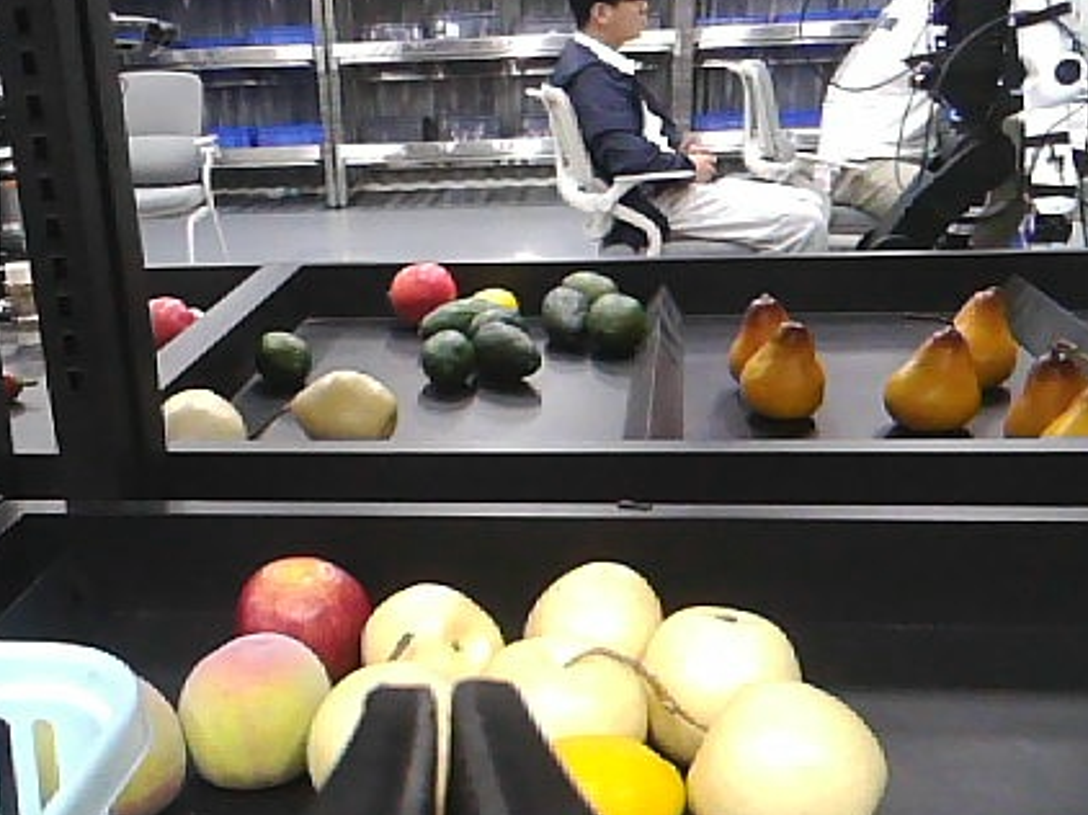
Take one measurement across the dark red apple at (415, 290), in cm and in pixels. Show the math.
True size: about 8.0 cm
Opposite edges: (391, 307), (447, 270)
Size in the image = sqrt((447 - 391)^2 + (307 - 270)^2) = 67 px
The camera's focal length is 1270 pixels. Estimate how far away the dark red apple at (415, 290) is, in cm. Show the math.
Distance from the camera = focal length * true size / size in the image = 1270 * 8.0 / 67 = 151.6 cm
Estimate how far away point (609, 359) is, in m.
1.377
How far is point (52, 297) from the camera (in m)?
0.815
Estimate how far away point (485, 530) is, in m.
0.795
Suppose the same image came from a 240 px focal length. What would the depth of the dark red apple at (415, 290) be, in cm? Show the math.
Distance from the camera = focal length * true size / size in the image = 240 * 8.0 / 67 = 28.7 cm
